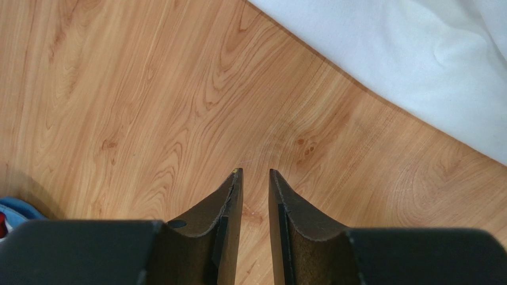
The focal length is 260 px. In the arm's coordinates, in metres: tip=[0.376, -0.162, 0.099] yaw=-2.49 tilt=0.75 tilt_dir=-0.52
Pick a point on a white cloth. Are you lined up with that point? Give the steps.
White cloth: pixel (420, 48)
Going straight down, the gripper lands at: (289, 149)
Gap right in the picture ≈ 0.090 m
Gap up in the picture ≈ 0.081 m
Picture right, in the arm's axes = (cos(yaw), sin(yaw)) = (cos(-2.49), sin(-2.49)) = (-0.795, -0.606)
Picture up, in the arm's axes = (-sin(yaw), cos(yaw)) = (0.606, -0.795)
Move = gap right × picture right + gap up × picture up = 0.090 × (-0.795, -0.606) + 0.081 × (0.606, -0.795) = (-0.022, -0.119) m
Target = tip + move = (0.376, -0.162) + (-0.022, -0.119) = (0.354, -0.281) m
Length of the move = √((-0.022)² + (-0.119)²) = 0.121 m
Lined up (within 0.02 m)? 0.121 ≥ 0.02, so no
